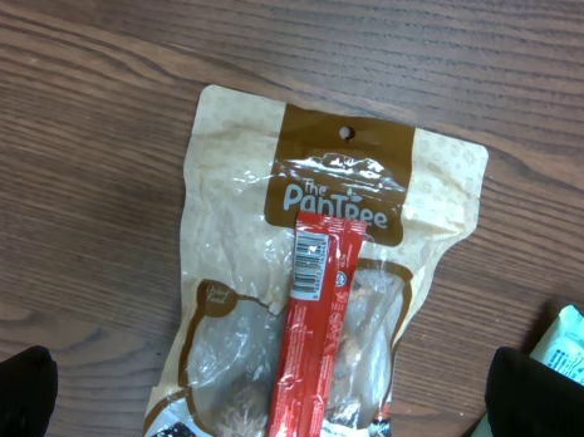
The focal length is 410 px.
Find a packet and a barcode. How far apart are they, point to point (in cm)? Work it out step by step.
Packet: pixel (284, 158), depth ~ 20.3 cm
Barcode: pixel (312, 242), depth ~ 19.6 cm
Difference in the image plane ~ 4.3 cm
Depth difference = 20.3 - 19.6 = 0.7 cm
Total distance = sqrt(difference in the image plane**2 + depth difference**2) = sqrt(4.3**2 + 0.7**2) = 4.4 cm
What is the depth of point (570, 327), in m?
0.219
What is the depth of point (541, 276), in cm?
23.2
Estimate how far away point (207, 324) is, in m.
0.221
